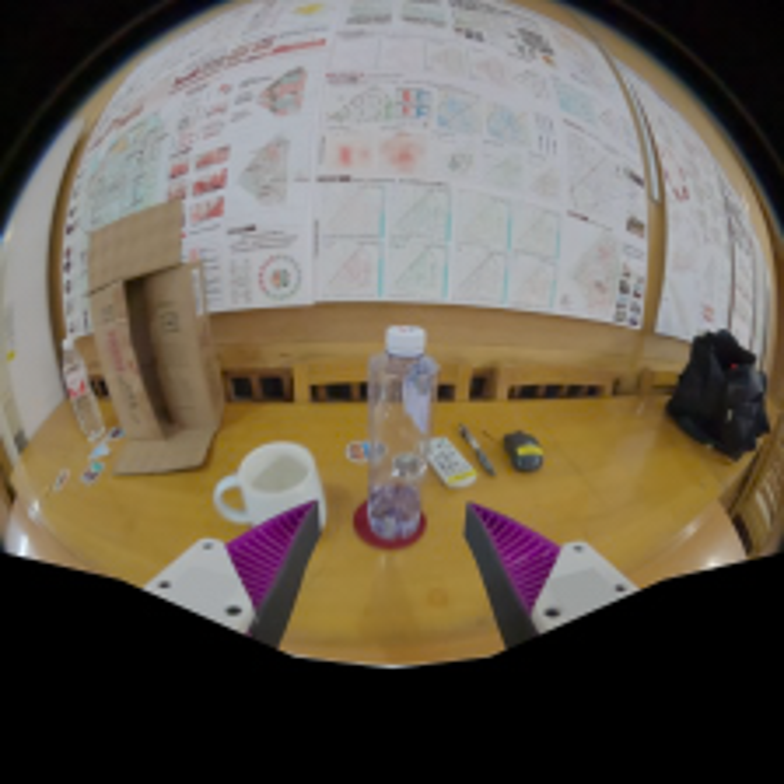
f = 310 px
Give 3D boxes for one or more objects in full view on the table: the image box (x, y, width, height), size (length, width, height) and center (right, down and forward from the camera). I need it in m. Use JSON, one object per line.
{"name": "white mug", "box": [214, 441, 112, 87], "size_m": [0.124, 0.076, 0.099], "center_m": [-0.131, 0.122, 0.313]}

